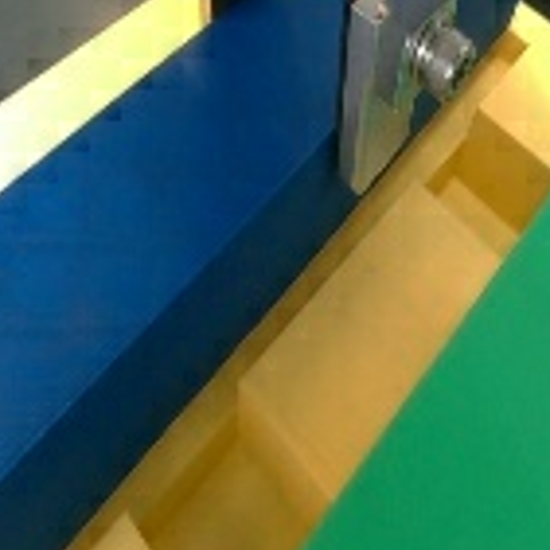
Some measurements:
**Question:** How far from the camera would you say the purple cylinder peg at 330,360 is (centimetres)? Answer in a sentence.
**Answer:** I can't spot any purple cylinder peg.

**Question:** I want to know how far the surface at 1,173 is from the camera. Give it in centimetres. Tell me briefly.
**Answer:** Maybe 16.5 centimeters.

**Question:** How far does the surface at 165,403 lie from the point of view of this shot (centimetres)? Answer in a sentence.
**Answer:** That's 13.1 centimeters.

